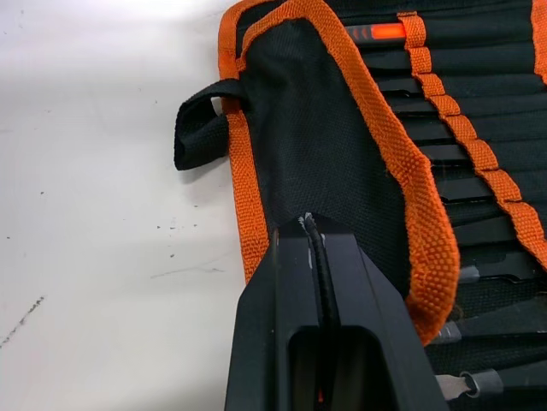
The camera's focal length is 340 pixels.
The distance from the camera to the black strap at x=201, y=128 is 5 in.
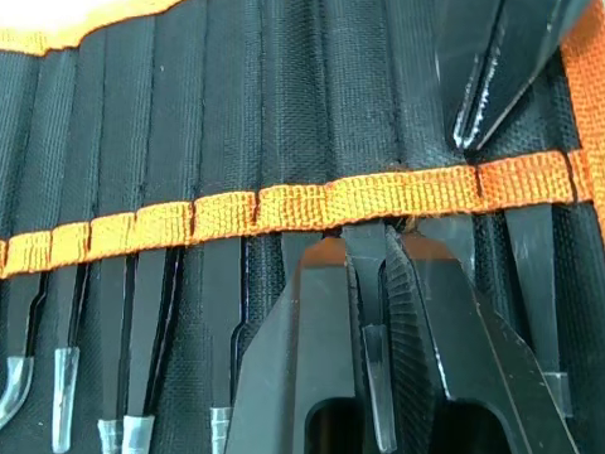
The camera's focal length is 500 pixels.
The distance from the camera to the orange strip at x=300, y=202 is 4 in.
